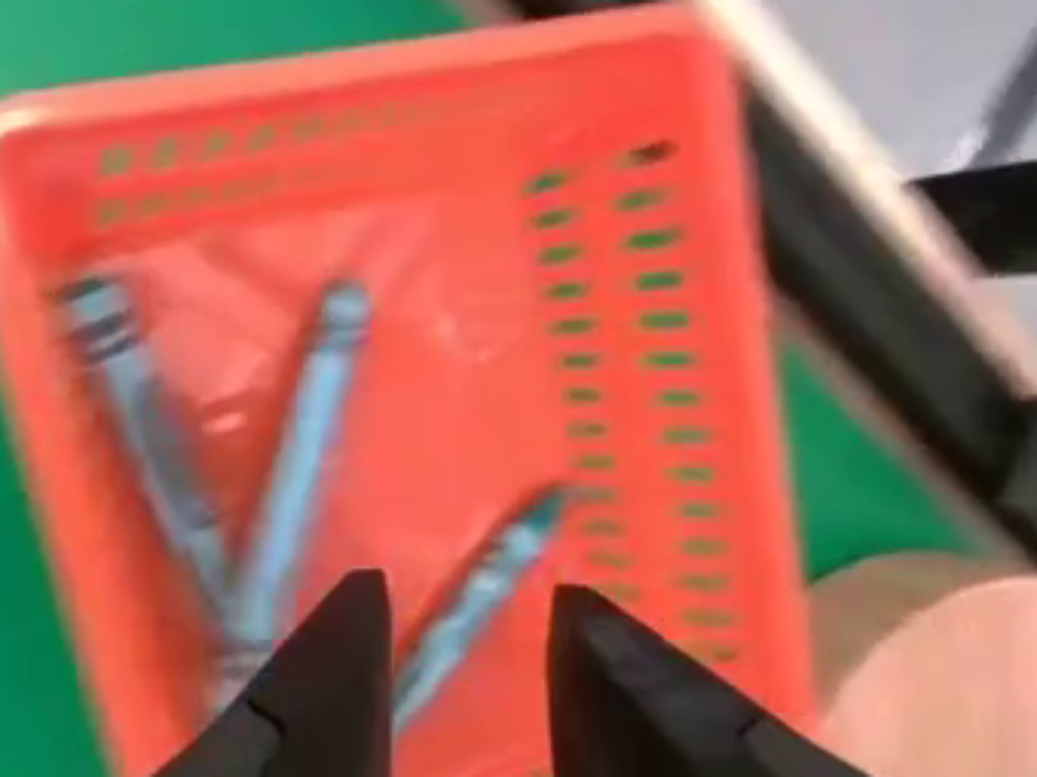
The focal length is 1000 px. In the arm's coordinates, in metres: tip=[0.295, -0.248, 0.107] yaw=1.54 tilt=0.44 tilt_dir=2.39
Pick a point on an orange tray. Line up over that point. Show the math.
Orange tray: pixel (371, 212)
Going straight down, the gripper lands at: (303, 541)
Error right in the image ≈ 0.013 m
Error up in the image ≈ 0.063 m
Image right, in the arm's axes = (cos(yaw), sin(yaw)) = (cos(1.54), sin(1.54)) = (0.031, 1.000)
Image up, in the arm's axes = (-sin(yaw), cos(yaw)) = (-1.000, 0.031)
Move = error right * image right + error up * image up = 0.013 * (0.031, 1.000) + 0.063 * (-1.000, 0.031) = (-0.063, 0.015) m
Target = tip + move = (0.295, -0.248) + (-0.063, 0.015) = (0.232, -0.233) m
Length of the move = sqrt((-0.063)^2 + 0.015^2) = 0.065 m
Lined up before moving (within 0.02 m)? 0.065 >= 0.02, so no
